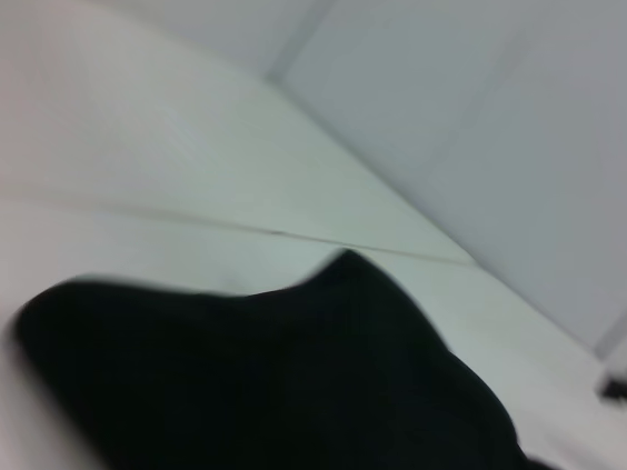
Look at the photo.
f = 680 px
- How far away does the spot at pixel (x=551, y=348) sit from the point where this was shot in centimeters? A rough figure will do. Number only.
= 82
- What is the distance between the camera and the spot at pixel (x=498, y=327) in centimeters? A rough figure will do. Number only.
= 77
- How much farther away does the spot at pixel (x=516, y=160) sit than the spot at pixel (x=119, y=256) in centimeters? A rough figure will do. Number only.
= 56
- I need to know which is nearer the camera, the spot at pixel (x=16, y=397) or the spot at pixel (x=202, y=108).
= spot at pixel (x=16, y=397)
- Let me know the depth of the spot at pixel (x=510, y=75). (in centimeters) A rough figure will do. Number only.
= 99
